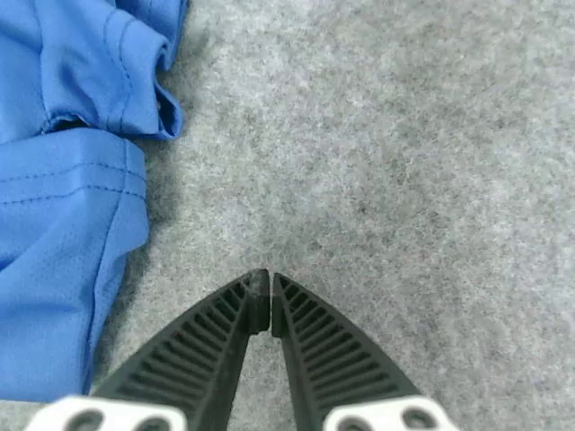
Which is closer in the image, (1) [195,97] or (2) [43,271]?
(2) [43,271]

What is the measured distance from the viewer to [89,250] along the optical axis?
0.119 meters

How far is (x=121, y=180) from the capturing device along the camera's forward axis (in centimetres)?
12.2

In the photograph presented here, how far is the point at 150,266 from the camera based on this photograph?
139mm

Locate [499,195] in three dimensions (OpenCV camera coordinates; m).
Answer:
(0.069, -0.007, 0.138)

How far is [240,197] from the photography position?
0.140 metres

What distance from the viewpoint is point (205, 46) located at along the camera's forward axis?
5.72 inches

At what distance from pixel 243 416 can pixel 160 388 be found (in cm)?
6.1

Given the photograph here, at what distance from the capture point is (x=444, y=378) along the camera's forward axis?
0.438 ft

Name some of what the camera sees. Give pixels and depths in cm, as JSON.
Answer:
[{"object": "blue shirt", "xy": [63, 179], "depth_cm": 11.7}]

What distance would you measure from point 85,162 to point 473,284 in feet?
0.416

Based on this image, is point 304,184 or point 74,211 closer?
point 74,211

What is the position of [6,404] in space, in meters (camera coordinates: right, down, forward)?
(-0.098, 0.064, 0.135)

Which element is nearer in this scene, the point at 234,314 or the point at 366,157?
the point at 234,314

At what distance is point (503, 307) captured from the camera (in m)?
0.135

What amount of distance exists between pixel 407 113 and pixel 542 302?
7.8cm

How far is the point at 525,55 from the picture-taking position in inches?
5.61

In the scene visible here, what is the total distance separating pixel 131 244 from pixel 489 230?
0.117 metres
